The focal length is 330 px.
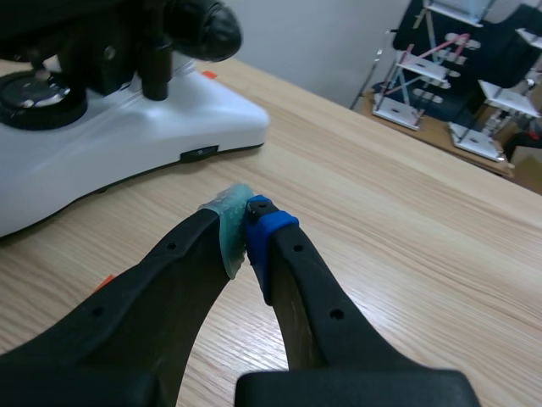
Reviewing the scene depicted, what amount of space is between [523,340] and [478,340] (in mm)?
51

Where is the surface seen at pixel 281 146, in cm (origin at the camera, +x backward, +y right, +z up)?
(-41.0, 0.6, 6.8)

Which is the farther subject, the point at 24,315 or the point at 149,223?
the point at 149,223

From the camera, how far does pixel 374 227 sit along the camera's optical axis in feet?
1.166

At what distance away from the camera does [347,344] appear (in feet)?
0.197

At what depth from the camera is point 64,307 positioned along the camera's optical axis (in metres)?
0.232

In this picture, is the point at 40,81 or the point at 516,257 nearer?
the point at 40,81

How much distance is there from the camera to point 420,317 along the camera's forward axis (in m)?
0.295

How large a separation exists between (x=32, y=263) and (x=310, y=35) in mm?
1241

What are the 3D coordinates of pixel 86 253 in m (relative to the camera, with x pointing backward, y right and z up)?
(-0.262, -0.151, -0.041)

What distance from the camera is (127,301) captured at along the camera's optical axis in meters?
0.068

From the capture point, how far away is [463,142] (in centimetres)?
109.1

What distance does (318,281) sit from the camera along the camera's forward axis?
0.077m

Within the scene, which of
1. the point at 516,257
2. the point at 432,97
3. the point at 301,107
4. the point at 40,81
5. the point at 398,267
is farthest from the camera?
the point at 432,97

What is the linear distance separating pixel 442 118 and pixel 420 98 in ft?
0.364

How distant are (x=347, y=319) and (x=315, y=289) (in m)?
0.011

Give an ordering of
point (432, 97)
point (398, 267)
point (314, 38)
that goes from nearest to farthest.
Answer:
1. point (398, 267)
2. point (432, 97)
3. point (314, 38)

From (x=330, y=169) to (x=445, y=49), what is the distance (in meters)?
0.901

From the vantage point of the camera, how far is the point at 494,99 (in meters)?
1.048

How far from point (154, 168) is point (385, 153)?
11.73 inches

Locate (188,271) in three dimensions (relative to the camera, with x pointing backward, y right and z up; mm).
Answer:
(-89, -24, -19)

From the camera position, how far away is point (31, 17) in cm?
17.9

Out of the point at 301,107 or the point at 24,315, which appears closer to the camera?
the point at 24,315
